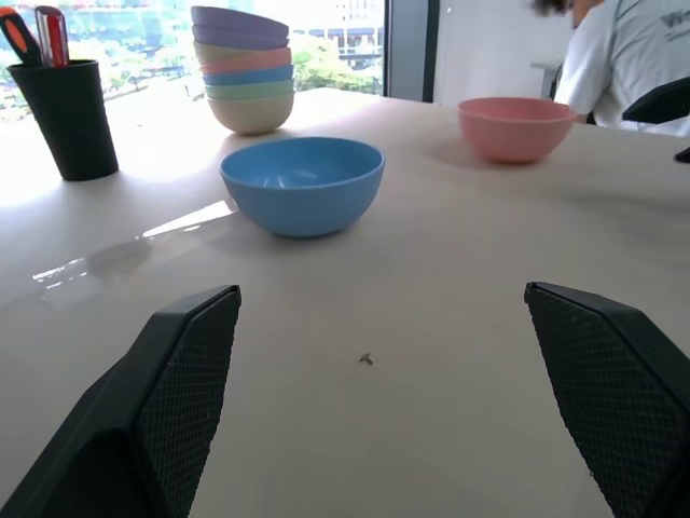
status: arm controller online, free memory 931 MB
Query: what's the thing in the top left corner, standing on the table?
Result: a black cup with tools in it
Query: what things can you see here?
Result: there are some colourful bowls, a black cup holding tools, a white table, a window, a person and two black gripper fingers.
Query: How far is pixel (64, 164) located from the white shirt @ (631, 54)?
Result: 117.0 centimetres
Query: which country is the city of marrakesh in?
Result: morocco
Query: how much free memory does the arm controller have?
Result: 931 MB
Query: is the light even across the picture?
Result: no, it's very bright and washed out near the window at the top left.
